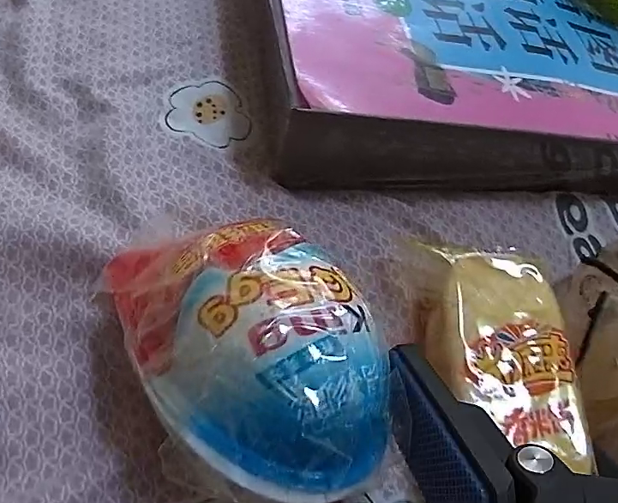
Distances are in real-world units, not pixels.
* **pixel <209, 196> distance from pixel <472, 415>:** 103 mm.
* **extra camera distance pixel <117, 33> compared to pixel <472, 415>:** 90 mm.
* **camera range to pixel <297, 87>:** 154 mm.
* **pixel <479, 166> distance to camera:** 179 mm.
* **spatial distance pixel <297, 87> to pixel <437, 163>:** 55 mm.
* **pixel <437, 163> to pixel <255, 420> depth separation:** 80 mm.
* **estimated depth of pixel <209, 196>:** 161 mm.
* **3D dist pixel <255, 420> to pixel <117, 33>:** 161 mm.
